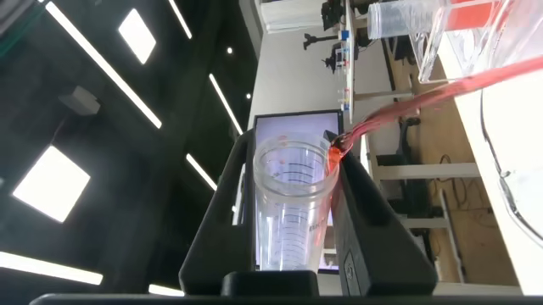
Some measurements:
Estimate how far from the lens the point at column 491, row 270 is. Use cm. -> 163.2 cm
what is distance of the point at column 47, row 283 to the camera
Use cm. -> 280.2 cm
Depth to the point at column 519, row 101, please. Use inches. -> 9.4 in
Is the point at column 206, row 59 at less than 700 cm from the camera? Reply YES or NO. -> YES
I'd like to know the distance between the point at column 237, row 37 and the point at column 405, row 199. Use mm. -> 4568 mm
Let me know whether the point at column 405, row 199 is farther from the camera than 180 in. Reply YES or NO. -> NO
